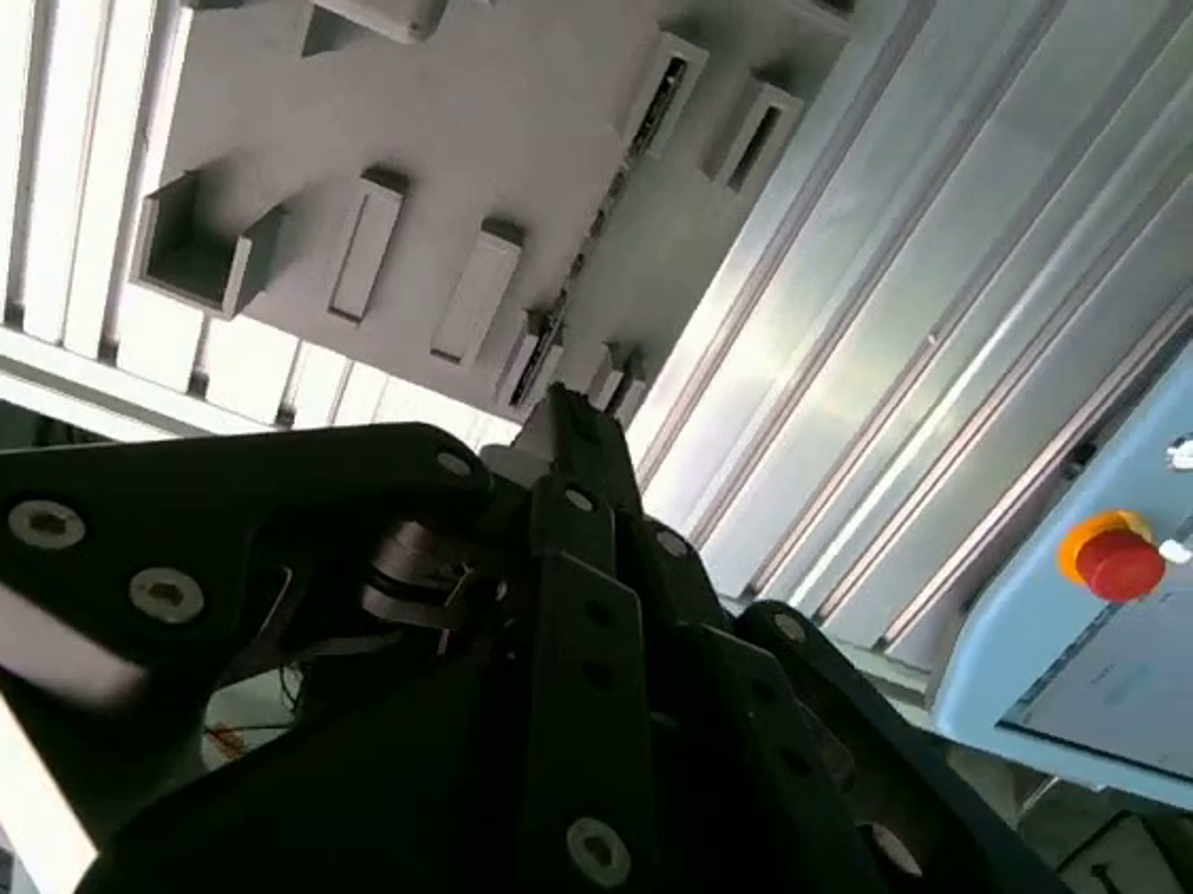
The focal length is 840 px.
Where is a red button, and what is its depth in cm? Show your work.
Location: (1119, 562)
Opposite edges: (1102, 534), (1140, 595)
Apparent size = √((1140 − 1102)² + (595 − 534)²) = 72 px
Real size ≈ 2.8 cm
Depth = focal length × real size ÷ apparent size = 840 × 2.8 ÷ 72 = 32.7 cm
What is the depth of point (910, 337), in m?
0.342
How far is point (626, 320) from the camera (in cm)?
33.8
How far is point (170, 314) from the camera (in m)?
0.351
